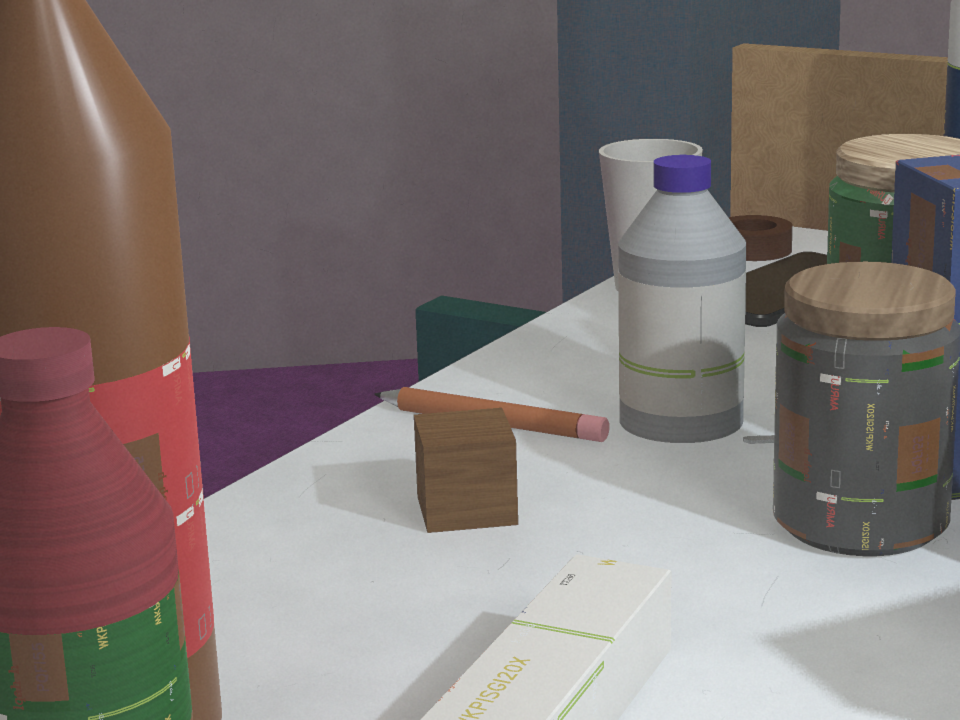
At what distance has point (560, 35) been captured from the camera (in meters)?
2.484

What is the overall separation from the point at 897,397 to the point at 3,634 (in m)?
0.424

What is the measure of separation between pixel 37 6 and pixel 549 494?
0.401 meters

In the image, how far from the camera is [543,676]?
26.52 inches

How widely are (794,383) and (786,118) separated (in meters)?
0.609

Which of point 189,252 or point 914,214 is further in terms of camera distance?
point 189,252

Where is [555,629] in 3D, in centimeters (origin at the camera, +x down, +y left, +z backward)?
(10.3, -2.9, -70.8)

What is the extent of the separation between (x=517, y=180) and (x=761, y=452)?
8.933 ft

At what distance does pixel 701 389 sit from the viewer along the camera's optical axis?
3.189 ft

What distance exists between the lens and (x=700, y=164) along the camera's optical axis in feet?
3.141

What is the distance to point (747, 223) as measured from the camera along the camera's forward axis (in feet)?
4.370

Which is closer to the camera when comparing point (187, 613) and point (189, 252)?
point (187, 613)

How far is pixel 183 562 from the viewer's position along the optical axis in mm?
679

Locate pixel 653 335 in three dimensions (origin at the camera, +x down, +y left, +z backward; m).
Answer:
(-0.013, -0.090, -0.967)

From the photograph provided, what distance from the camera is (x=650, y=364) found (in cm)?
97.3

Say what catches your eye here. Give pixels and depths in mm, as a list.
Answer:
- marker [513, 412]: 1002 mm
- jar [865, 407]: 815 mm

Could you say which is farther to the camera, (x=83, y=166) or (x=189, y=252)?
(x=189, y=252)

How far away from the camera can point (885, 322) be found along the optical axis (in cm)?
80.5
